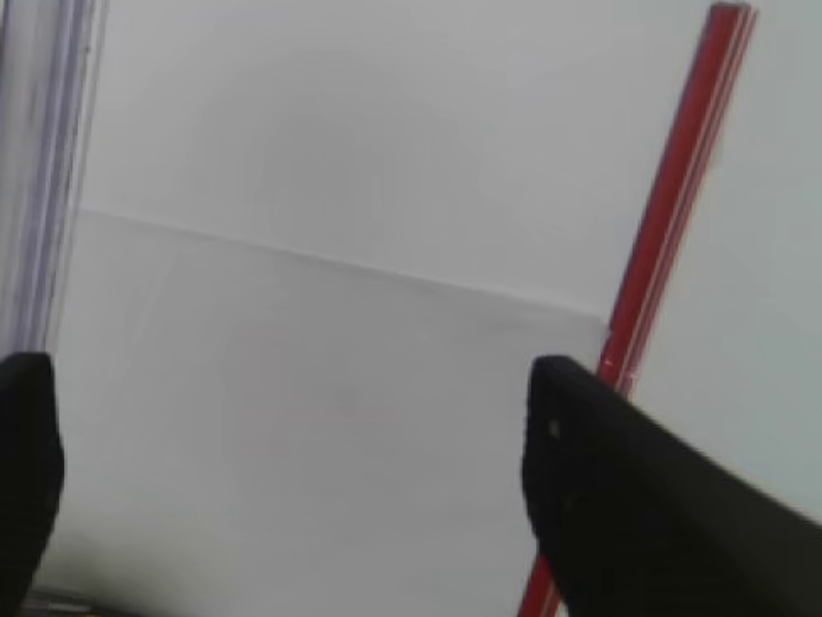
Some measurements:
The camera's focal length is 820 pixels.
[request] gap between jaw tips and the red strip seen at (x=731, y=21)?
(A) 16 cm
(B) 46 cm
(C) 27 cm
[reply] A
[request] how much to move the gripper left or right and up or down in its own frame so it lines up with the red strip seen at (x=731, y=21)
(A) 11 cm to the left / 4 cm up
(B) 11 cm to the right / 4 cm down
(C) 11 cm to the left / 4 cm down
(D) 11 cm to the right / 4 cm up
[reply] D
